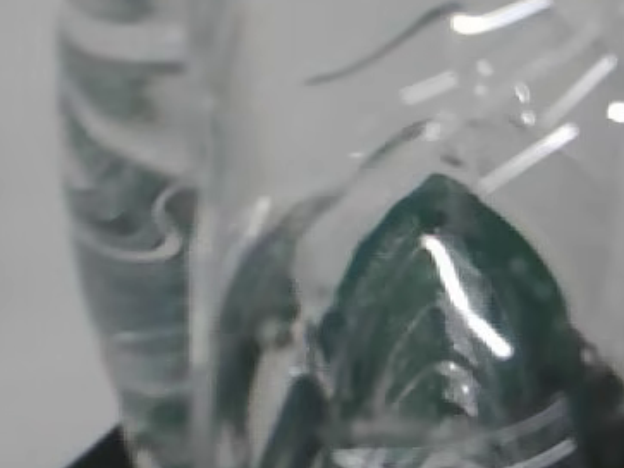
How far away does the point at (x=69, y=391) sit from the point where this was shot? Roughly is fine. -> 37cm
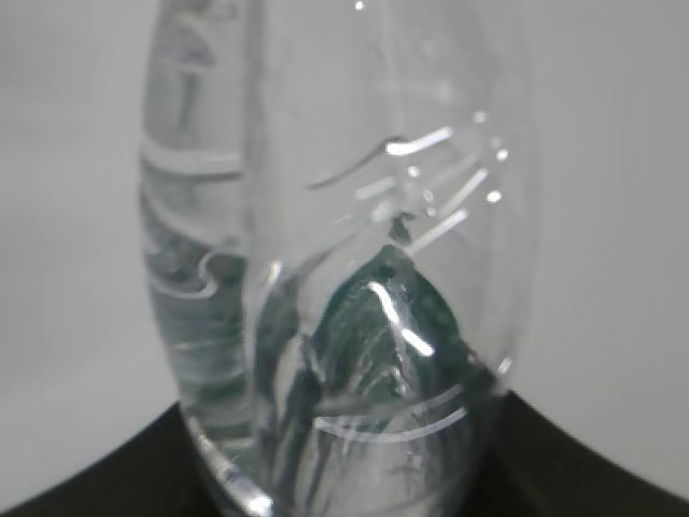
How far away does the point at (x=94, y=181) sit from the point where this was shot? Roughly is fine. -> 29cm
